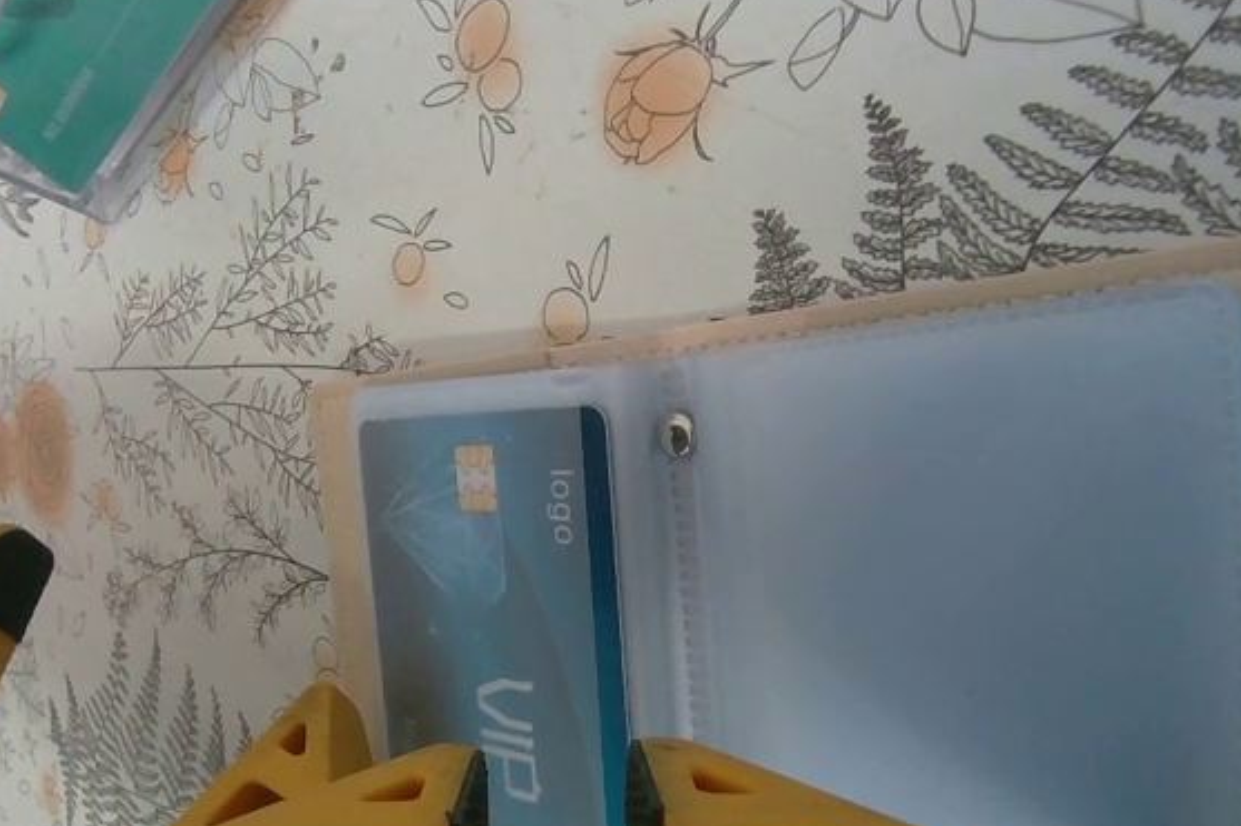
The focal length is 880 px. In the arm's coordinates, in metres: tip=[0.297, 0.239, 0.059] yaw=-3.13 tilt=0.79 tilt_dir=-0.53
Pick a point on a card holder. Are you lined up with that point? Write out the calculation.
Card holder: at (952, 602)
Where the gripper would land if it went straight down: (737, 690)
Gap right in the picture: about 0.028 m
Gap up in the picture: about 0.016 m
Picture right, in the arm's axes = (cos(yaw), sin(yaw)) = (cos(-3.13), sin(-3.13)) = (-1.000, -0.012)
Picture up, in the arm's axes = (-sin(yaw), cos(yaw)) = (0.012, -1.000)
Move = gap right * picture right + gap up * picture up = 0.028 * (-1.000, -0.012) + 0.016 * (0.012, -1.000) = (-0.028, -0.016) m
Target = tip + move = (0.297, 0.239) + (-0.028, -0.016) = (0.269, 0.223) m
Distance to move = sqrt((-0.028)^2 + (-0.016)^2) = 0.032 m
Lined up (within 0.02 m)? 0.032 >= 0.02, so no
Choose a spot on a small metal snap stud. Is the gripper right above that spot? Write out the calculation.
Small metal snap stud: at (676, 437)
Where the gripper would land if it went straight down: (737, 690)
Gap right in the picture: about -0.010 m
Gap up in the picture: about 0.035 m
Picture right, in the arm's axes = (cos(yaw), sin(yaw)) = (cos(-3.13), sin(-3.13)) = (-1.000, -0.012)
Picture up, in the arm's axes = (-sin(yaw), cos(yaw)) = (0.012, -1.000)
Move = gap right * picture right + gap up * picture up = -0.010 * (-1.000, -0.012) + 0.035 * (0.012, -1.000) = (0.010, -0.035) m
Target = tip + move = (0.297, 0.239) + (0.010, -0.035) = (0.307, 0.204) m
Distance to move = sqrt(0.010^2 + (-0.035)^2) = 0.036 m
Lined up (within 0.02 m)? 0.036 >= 0.02, so no
